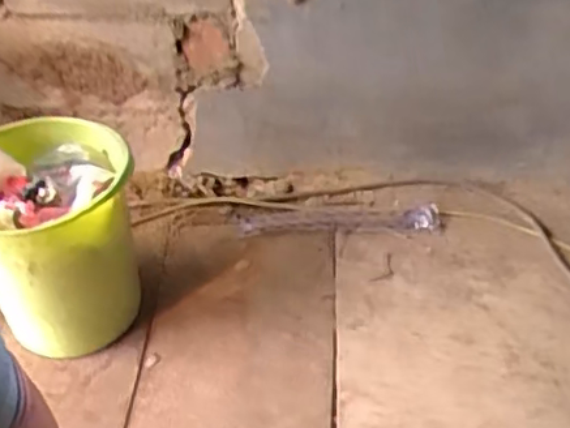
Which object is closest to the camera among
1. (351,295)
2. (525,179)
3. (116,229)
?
(116,229)

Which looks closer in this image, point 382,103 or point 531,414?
point 531,414

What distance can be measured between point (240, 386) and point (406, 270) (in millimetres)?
327

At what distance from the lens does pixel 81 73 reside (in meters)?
1.131

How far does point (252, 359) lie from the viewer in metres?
1.071

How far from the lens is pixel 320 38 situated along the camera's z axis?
106.0cm

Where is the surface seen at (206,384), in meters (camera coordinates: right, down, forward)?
(-0.111, 0.241, 1.046)

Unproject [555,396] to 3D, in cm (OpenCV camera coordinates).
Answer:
(38.2, 25.7, 103.7)

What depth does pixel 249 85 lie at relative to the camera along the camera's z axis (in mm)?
1132

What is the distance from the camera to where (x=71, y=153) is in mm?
991

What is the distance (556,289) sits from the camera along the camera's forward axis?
3.752 ft

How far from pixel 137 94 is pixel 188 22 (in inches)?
6.25

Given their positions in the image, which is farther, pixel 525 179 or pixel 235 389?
pixel 525 179

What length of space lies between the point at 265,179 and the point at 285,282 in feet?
0.681

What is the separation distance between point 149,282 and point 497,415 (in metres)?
0.546

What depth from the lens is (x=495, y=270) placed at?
1.177 meters

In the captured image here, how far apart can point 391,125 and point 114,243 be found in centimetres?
50.6

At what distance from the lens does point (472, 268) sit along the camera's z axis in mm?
1178

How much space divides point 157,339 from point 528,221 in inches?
24.76

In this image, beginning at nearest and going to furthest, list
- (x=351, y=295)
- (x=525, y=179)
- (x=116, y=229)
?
(x=116, y=229), (x=351, y=295), (x=525, y=179)

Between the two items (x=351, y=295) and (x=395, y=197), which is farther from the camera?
(x=395, y=197)

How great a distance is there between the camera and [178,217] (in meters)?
1.219

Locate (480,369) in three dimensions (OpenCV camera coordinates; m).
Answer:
(0.281, 0.224, 1.054)
